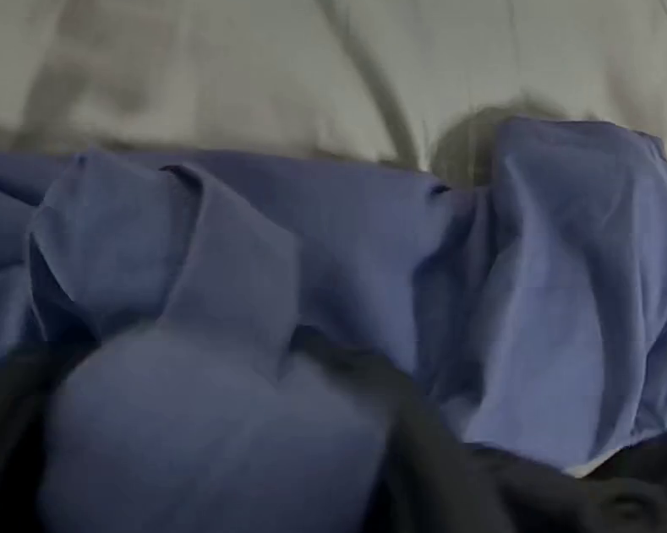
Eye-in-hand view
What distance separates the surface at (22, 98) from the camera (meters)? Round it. ~0.12 meters
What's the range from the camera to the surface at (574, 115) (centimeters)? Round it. ~25 centimeters
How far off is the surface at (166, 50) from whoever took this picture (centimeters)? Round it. ~14 centimeters
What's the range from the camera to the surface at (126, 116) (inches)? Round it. ~5 inches
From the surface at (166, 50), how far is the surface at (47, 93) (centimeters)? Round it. ~4 centimeters
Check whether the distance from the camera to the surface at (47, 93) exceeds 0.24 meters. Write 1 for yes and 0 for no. 0
